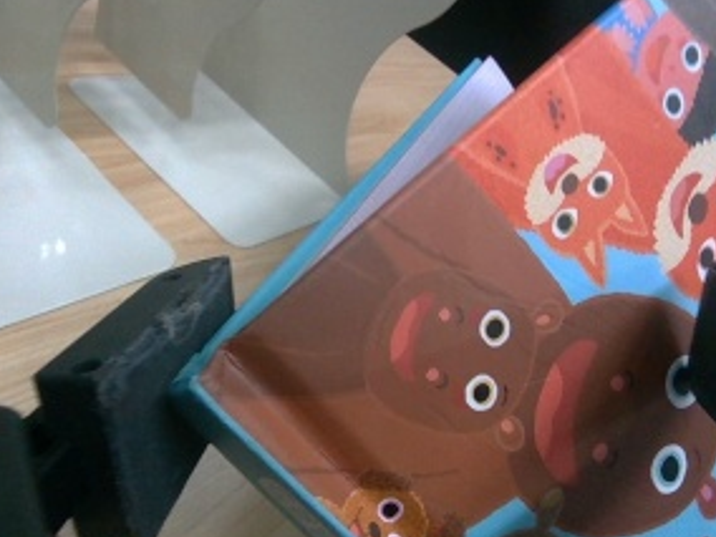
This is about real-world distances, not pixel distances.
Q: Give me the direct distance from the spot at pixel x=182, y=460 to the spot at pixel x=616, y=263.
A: roughly 3.3 in
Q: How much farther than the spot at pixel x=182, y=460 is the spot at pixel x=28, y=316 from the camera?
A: roughly 4.3 in
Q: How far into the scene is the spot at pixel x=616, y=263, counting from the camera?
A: roughly 4.0 in
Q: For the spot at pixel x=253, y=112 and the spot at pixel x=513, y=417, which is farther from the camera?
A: the spot at pixel x=253, y=112
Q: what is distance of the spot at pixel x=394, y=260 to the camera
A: roughly 3.6 in
